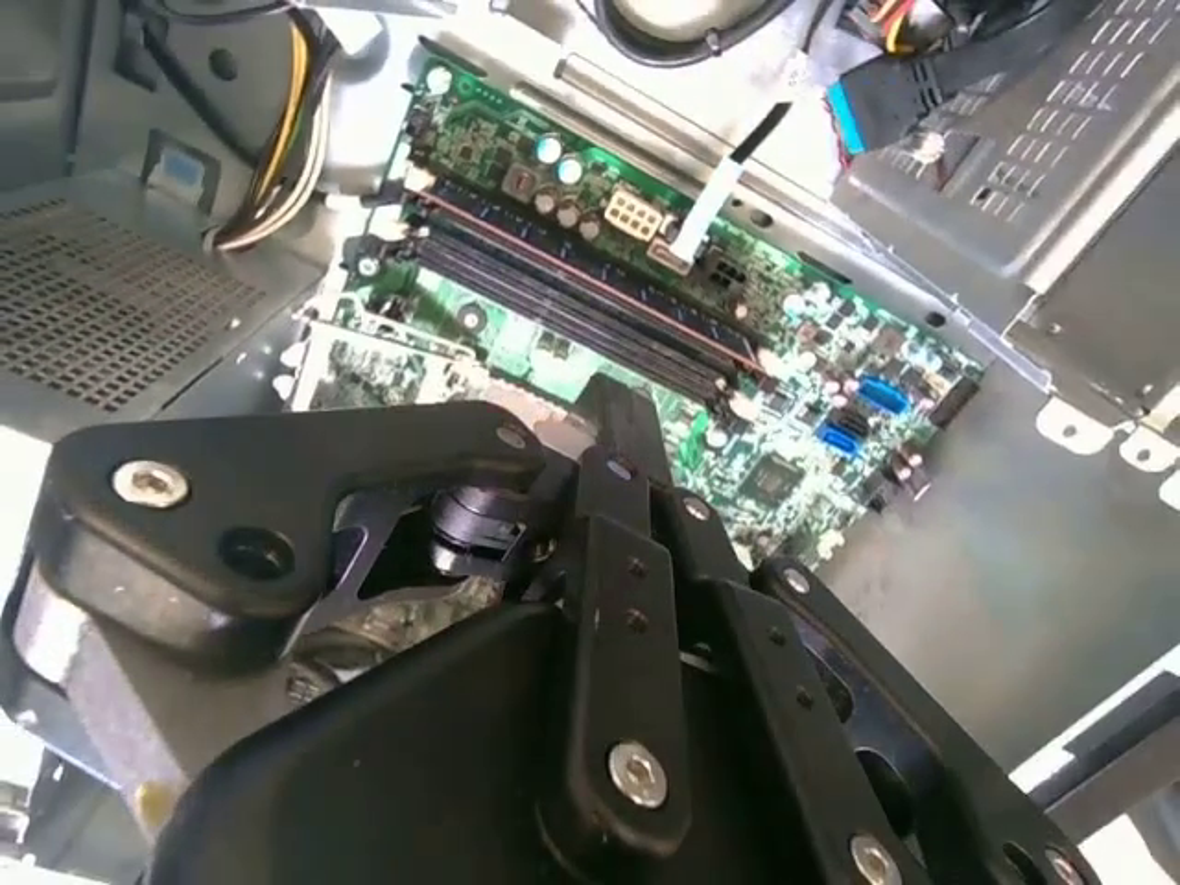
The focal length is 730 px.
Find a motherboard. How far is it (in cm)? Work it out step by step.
Pixel: (526, 277)
Edges: (371, 227), (924, 449)
Size in the image = sqrt((924 - 371)**2 + (449 - 227)**2) = 596 px
Actual size ~ 24.0 cm
Depth = focal length * actual size / size in the image = 730 * 24.0 / 596 = 29.4 cm
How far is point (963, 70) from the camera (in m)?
0.187
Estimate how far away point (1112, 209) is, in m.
0.138
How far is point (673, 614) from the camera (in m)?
0.086
